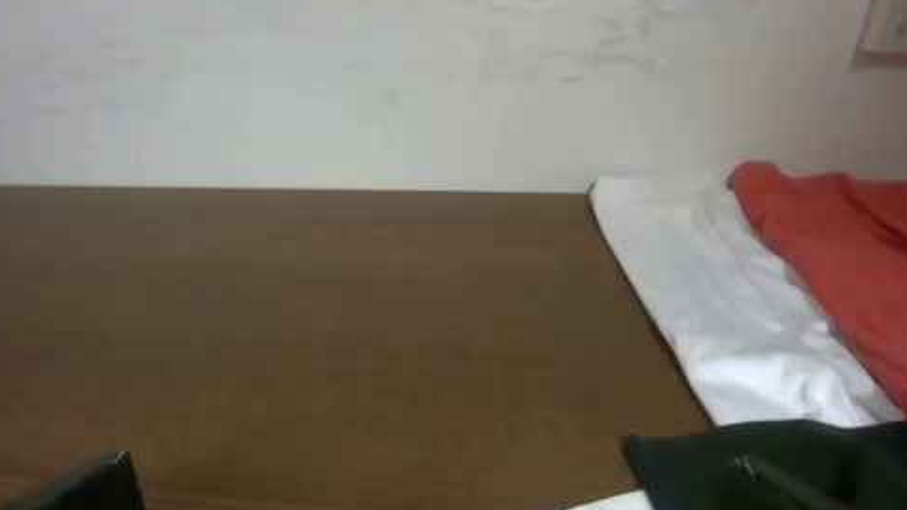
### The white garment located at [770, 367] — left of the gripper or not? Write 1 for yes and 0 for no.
0

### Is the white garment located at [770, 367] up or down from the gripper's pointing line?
down

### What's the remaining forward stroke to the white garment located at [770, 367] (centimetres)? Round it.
24 centimetres

